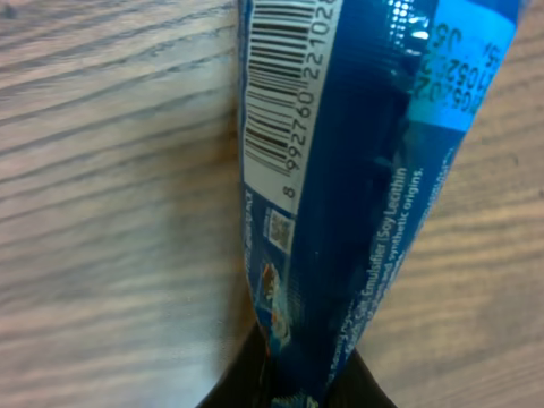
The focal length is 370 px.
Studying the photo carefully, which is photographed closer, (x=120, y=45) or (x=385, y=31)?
(x=385, y=31)

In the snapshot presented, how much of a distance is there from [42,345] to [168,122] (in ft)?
0.34

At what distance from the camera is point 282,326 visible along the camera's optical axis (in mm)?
69

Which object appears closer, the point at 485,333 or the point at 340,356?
the point at 340,356

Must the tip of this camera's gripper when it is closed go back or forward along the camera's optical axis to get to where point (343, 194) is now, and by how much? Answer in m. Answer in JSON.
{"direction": "back", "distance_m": 0.032}

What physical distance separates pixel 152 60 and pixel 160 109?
0.02 m

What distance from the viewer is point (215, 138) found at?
5.77 inches

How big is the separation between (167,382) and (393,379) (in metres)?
0.11

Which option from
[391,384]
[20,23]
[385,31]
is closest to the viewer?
[385,31]

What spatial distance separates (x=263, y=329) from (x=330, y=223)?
0.094 feet

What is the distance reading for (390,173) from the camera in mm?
61

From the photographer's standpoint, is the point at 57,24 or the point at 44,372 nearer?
the point at 57,24

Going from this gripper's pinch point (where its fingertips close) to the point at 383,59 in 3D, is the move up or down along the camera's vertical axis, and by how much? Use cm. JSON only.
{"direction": "up", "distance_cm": 5.7}

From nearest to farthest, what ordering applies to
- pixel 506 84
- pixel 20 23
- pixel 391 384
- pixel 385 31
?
pixel 385 31 < pixel 20 23 < pixel 506 84 < pixel 391 384

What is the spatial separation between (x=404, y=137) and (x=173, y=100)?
0.349 ft

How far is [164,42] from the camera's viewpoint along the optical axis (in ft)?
0.46

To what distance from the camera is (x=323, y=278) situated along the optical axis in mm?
65

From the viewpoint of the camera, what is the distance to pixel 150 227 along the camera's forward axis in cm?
15.0

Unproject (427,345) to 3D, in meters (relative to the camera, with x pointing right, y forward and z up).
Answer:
(0.076, 0.173, -0.068)

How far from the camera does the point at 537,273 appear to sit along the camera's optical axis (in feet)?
0.56

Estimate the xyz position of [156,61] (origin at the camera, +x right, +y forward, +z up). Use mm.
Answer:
(-43, 140, 53)

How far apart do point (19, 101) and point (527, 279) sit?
9.14 inches

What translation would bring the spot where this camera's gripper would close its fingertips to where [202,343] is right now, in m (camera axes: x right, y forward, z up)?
(-0.036, 0.067, -0.026)

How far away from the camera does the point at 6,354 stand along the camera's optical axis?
0.15 metres

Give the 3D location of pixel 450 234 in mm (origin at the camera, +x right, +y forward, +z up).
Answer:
(82, 164, -14)

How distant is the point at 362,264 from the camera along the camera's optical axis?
0.208ft

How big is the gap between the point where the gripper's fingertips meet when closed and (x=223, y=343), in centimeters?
7.8
